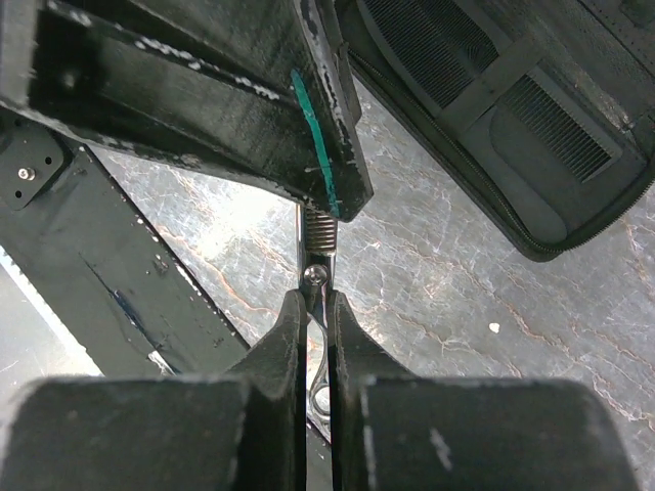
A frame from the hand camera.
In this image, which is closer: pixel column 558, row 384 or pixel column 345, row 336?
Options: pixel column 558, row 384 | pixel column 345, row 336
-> pixel column 558, row 384
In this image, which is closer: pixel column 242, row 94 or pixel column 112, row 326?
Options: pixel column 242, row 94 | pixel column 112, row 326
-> pixel column 242, row 94
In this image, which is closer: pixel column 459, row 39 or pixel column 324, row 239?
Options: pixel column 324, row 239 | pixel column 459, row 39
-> pixel column 324, row 239
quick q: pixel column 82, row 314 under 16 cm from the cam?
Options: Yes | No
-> No
